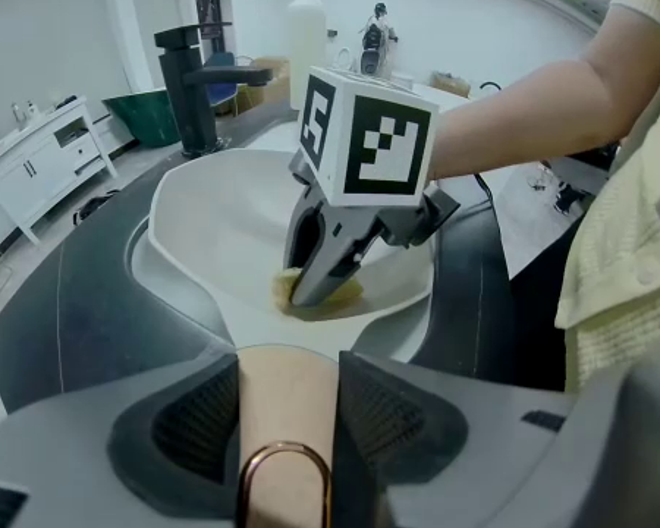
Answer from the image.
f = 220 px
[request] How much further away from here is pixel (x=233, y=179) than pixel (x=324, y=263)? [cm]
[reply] by 11.2 centimeters
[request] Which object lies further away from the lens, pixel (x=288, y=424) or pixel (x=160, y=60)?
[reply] Pixel (x=160, y=60) is the more distant one.
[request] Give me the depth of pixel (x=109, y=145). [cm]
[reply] Somewhere near 141.8 centimeters.
